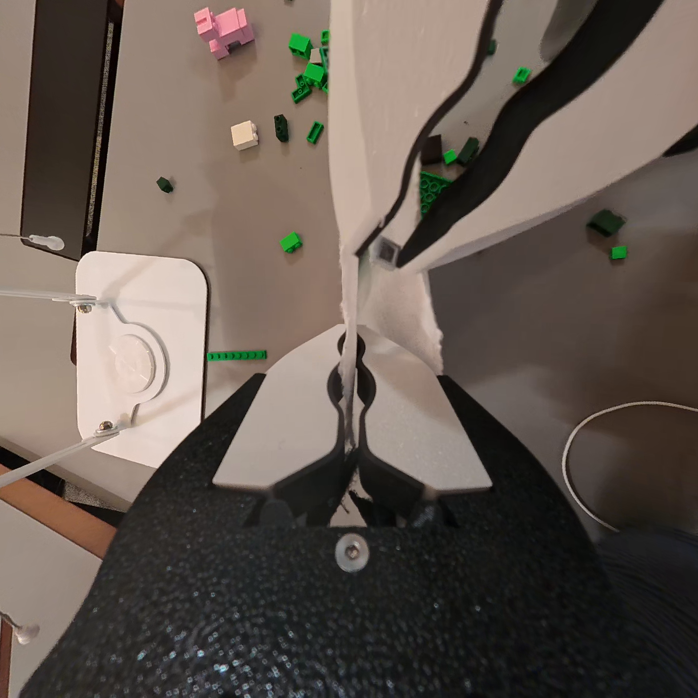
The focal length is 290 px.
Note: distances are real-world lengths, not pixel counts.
distance pixel (261, 293) to pixel (294, 126) - 144 mm.
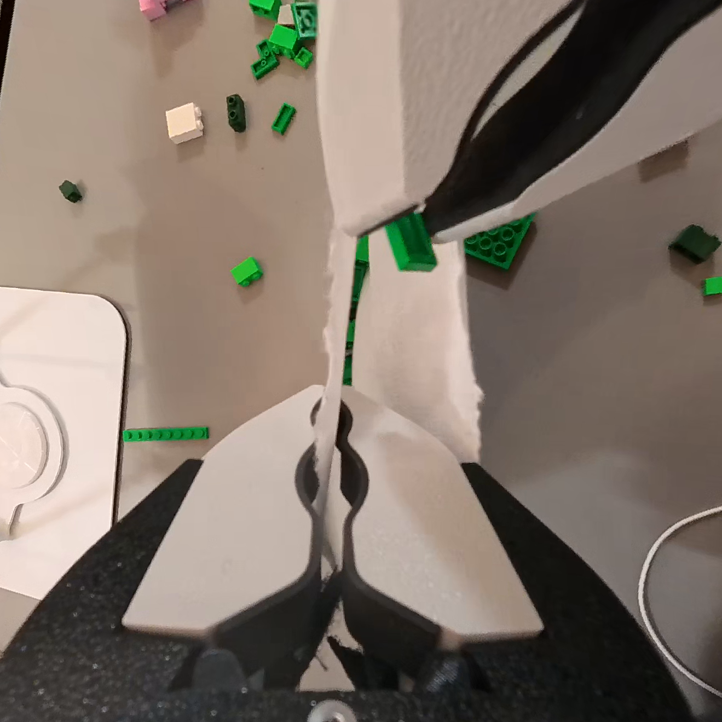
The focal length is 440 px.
distance pixel (254, 156) to pixel (712, 50) - 265 mm.
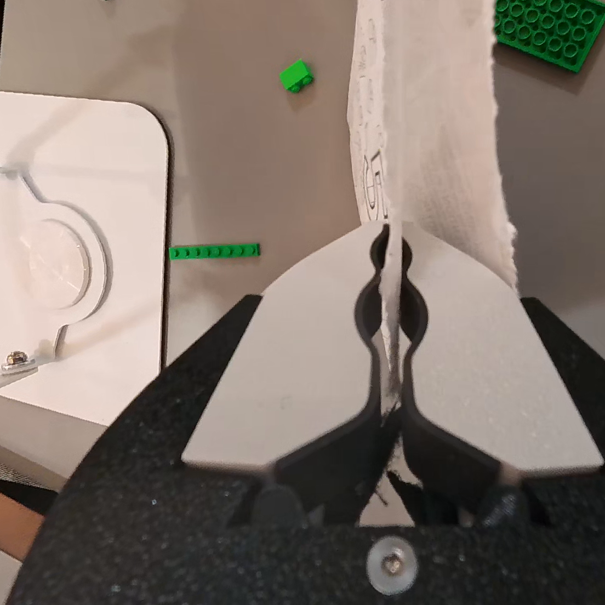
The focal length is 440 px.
distance pixel (24, 458) to pixel (98, 8) - 343 mm.
